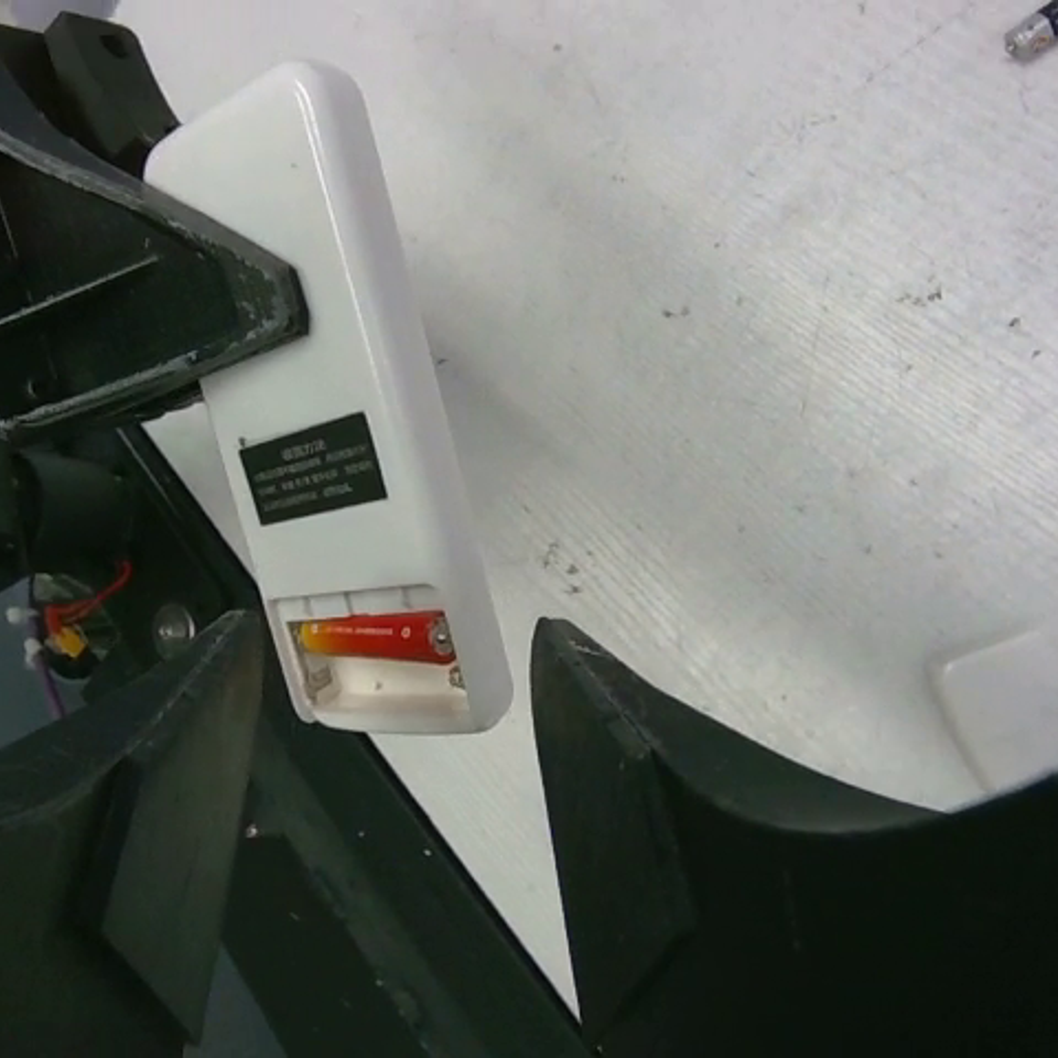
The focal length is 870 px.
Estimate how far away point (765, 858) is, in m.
0.054
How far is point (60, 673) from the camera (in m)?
0.501
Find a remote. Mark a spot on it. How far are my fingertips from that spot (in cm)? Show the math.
Where the fingertips would meet: pixel (392, 635), depth ≈ 14.9 cm
Remote: pixel (338, 353), depth ≈ 16.5 cm
Forward = object depth - fingertip depth = 16.5 - 14.9 = 1.6 cm
Right of the fingertips ≈ -1.1 cm
Down from the fingertips ≈ -5.1 cm
Total distance = √(forward² + right² + down²) = √(1.6² + (-1.1)² + (-5.1)²) = 5.5 cm
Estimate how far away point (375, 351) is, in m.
0.162
